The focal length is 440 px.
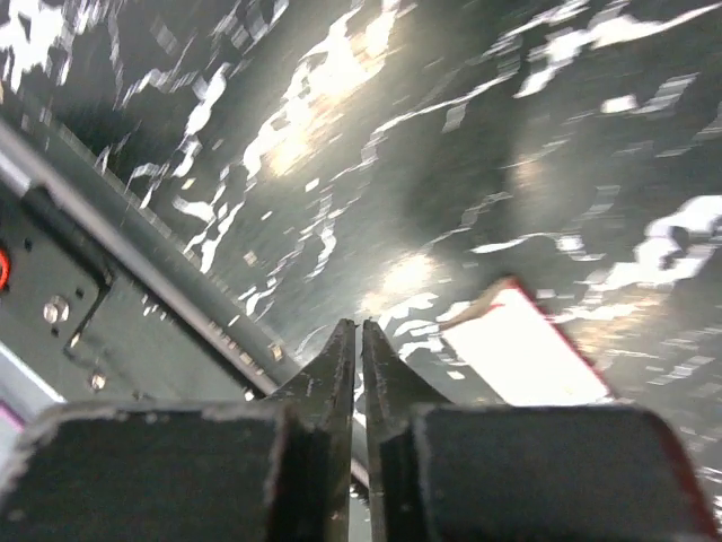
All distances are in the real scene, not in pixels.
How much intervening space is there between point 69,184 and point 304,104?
15.4cm

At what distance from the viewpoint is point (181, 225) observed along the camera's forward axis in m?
0.24

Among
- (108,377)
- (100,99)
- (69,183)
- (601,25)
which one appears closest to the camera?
(601,25)

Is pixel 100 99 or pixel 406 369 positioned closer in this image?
pixel 406 369

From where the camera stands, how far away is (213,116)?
0.701ft

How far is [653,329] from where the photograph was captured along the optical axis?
19.8 cm

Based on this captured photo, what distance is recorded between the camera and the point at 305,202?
21.8 cm

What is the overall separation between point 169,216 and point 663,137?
0.23m

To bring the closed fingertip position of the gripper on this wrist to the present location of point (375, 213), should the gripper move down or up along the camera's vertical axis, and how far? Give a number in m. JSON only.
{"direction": "up", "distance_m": 0.049}

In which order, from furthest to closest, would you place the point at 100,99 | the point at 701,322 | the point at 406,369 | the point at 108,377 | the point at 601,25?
the point at 108,377 → the point at 100,99 → the point at 701,322 → the point at 601,25 → the point at 406,369

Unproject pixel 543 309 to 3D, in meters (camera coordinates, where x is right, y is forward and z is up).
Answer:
(0.084, 0.207, -0.016)

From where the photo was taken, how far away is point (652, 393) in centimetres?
20.9

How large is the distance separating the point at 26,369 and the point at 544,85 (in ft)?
1.20

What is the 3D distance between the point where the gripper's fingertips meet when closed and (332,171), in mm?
92

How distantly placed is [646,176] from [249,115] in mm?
176

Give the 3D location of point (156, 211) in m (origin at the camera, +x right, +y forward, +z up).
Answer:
(-0.115, 0.241, 0.035)

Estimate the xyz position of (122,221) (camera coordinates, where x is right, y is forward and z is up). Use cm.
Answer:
(-13.9, 25.1, 3.1)

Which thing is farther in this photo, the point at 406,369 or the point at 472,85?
the point at 472,85

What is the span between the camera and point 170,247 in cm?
24.8

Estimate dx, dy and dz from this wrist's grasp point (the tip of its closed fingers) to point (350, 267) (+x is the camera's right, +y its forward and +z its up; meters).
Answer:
(-0.006, 0.075, 0.024)

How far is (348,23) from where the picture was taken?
7.28 inches

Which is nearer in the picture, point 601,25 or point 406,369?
point 406,369

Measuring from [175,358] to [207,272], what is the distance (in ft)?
0.21

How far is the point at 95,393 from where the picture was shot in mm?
297

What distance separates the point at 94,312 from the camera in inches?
10.73

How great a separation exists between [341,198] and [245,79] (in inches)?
2.76

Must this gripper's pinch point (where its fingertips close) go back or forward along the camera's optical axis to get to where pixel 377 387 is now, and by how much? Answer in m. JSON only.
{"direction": "back", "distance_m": 0.060}
